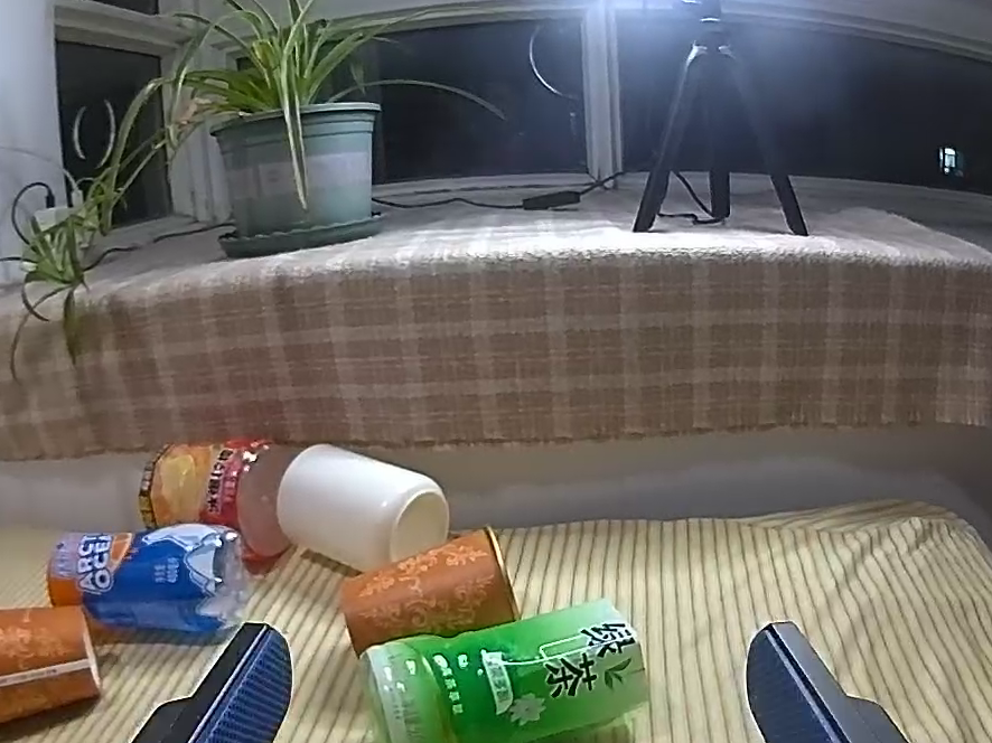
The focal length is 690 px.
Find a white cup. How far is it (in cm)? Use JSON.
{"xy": [362, 513], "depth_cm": 40.0}
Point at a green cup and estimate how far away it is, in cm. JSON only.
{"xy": [455, 705], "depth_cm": 25.7}
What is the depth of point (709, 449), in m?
0.473
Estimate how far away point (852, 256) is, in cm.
41.3
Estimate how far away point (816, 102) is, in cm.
104.9
